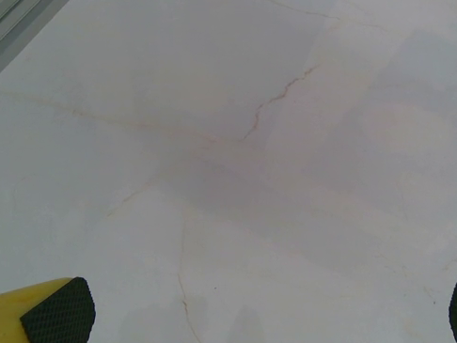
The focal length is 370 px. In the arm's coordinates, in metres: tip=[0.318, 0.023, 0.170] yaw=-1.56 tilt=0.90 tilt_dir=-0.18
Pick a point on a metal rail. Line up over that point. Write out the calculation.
Metal rail: pixel (21, 13)
Going straight down, the gripper lands at: (215, 315)
Gap right in the image ≈ -0.173 m
Gap up in the image ≈ 0.235 m
Image right, in the arm's axes = (cos(yaw), sin(yaw)) = (cos(-1.56), sin(-1.56)) = (0.011, -1.000)
Image up, in the arm's axes = (-sin(yaw), cos(yaw)) = (1.000, 0.011)
Move = gap right · image right + gap up · image up = -0.173 · (0.011, -1.000) + 0.235 · (1.000, 0.011) = (0.233, 0.176) m
New position = tip + move = (0.318, 0.023) + (0.233, 0.176) = (0.551, 0.199) m
Distance to move = √(0.233² + 0.176²) = 0.292 m
Lined up before the move (within 0.02 m)? 0.292 ≥ 0.02, so no
